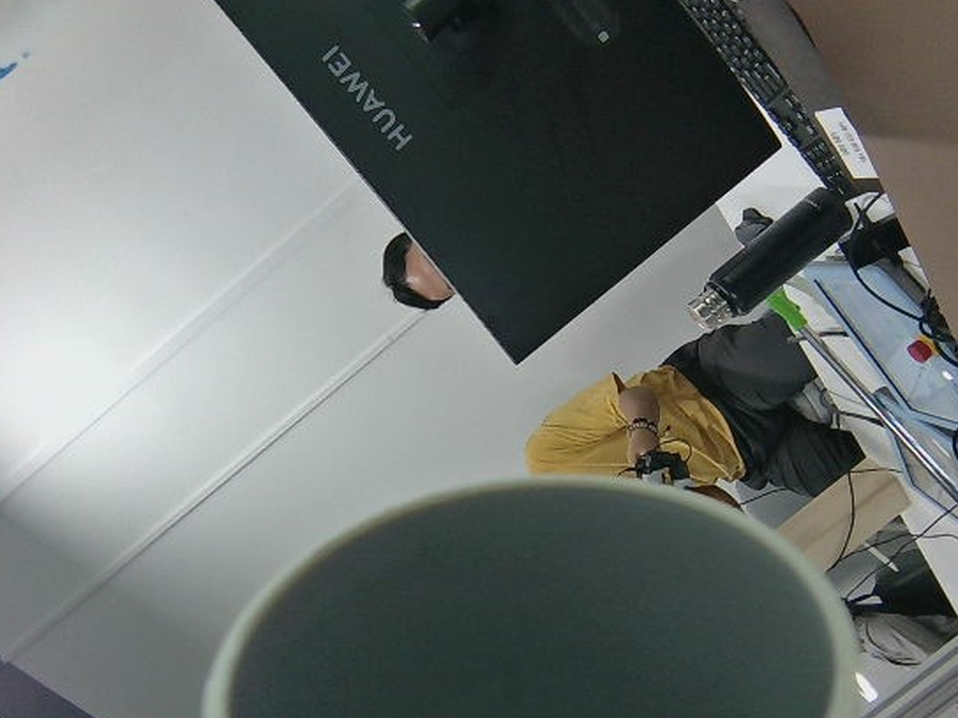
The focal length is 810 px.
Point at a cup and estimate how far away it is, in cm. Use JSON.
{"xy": [537, 658], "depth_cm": 14.5}
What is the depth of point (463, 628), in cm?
14.4
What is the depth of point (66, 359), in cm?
244.4
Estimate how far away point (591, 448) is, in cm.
208.9
